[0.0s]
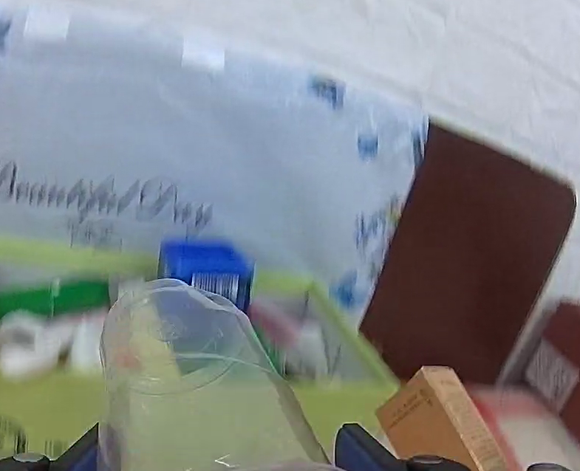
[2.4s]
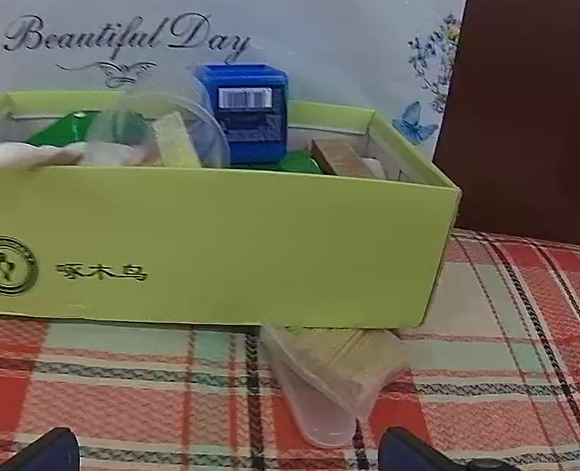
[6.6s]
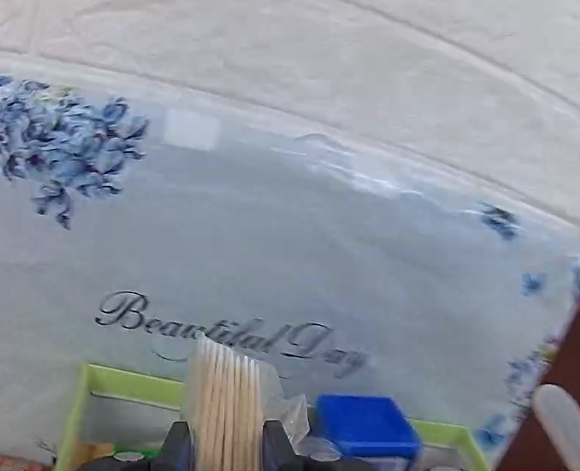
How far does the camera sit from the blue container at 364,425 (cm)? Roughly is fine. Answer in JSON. {"value_cm": 30}
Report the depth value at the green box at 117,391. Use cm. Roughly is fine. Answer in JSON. {"value_cm": 33}
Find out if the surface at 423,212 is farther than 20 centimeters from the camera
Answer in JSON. {"value": true}
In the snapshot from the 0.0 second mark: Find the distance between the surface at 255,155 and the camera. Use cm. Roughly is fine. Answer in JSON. {"value_cm": 40}
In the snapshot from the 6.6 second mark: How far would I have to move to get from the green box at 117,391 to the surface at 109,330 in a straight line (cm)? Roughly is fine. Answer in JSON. {"value_cm": 5}
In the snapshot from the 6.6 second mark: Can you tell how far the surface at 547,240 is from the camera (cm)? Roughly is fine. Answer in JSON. {"value_cm": 35}
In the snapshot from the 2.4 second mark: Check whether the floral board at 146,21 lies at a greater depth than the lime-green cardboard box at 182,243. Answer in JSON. {"value": true}
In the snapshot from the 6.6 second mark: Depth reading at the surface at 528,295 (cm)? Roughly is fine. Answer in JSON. {"value_cm": 36}
